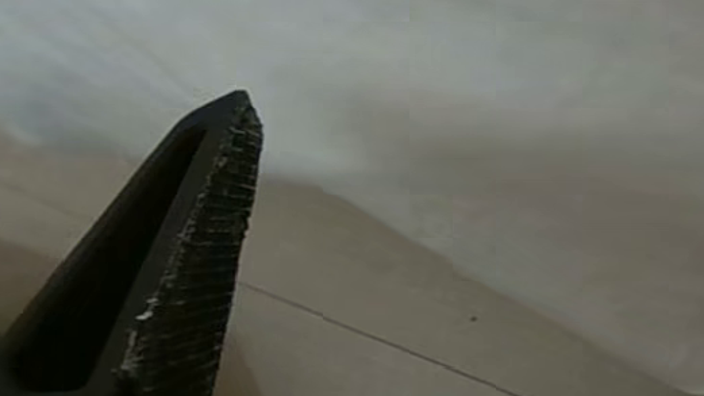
1. Depth to point (484,362), please.
a) 0.65 meters
b) 2.17 meters
c) 1.19 meters
d) 0.36 meters
a
2. how far apart point (516,331) and point (276,331)
a) 0.09 meters
b) 0.19 meters
c) 0.13 meters
b
3. Please estimate how far point (295,338) lies from point (484,362).
a) 0.15 meters
b) 0.22 meters
a
4. What's the distance from my viewpoint to point (357,287)?
a) 0.68 meters
b) 0.47 meters
a
5. How far from the camera would you say point (516,331) is?
a) 0.65 meters
b) 1.30 meters
c) 2.62 meters
d) 0.32 meters
a
6. what is distance of point (423,325) to the camera
a) 0.36 meters
b) 0.66 meters
b
7. How far is point (295,338) from me, looking through this camera?
a) 0.70 meters
b) 1.32 meters
c) 2.49 meters
d) 0.37 meters
a
8. Between point (357,287) and point (253,318), what's the distance?
a) 0.05 meters
b) 0.09 meters
b
